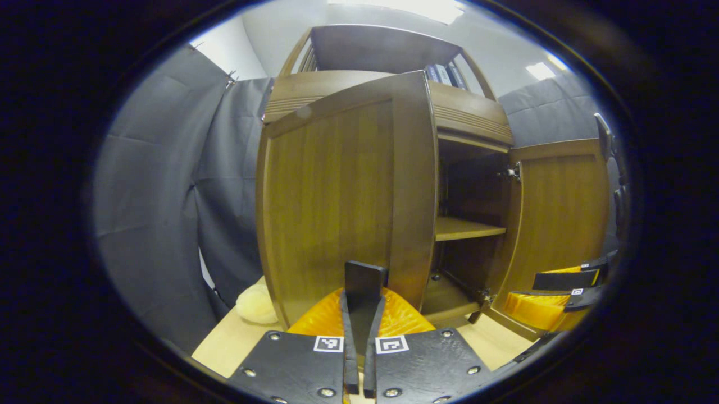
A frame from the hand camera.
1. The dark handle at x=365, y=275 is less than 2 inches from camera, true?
No
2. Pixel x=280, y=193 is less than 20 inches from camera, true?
Yes
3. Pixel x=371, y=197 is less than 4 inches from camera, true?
No
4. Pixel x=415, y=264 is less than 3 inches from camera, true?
No
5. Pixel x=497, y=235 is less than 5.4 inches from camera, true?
No
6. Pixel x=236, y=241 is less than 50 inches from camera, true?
Yes
